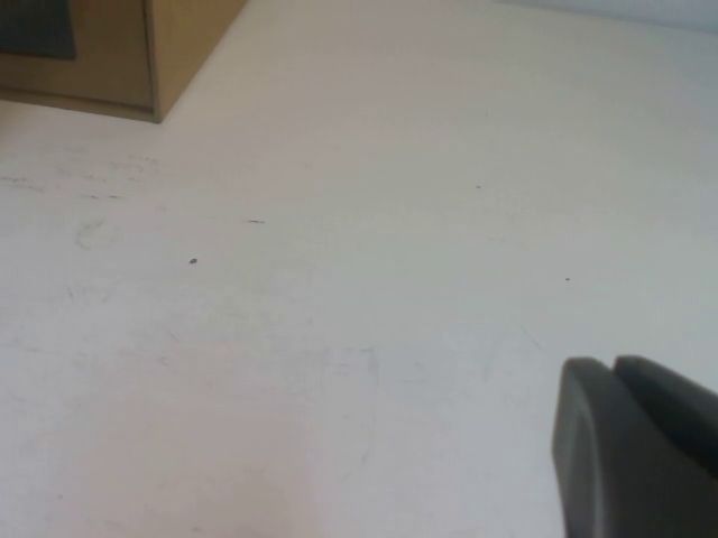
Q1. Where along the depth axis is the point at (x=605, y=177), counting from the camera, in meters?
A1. 0.446 m from the camera.

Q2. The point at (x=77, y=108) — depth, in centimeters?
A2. 44.8 cm, roughly.

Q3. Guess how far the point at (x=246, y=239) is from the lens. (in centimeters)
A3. 36.0 cm or so.

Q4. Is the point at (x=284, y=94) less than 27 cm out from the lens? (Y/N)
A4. N

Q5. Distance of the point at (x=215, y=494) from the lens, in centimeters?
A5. Depth: 24.5 cm.

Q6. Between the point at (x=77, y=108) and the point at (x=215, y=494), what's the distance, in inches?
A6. ~12.1 in

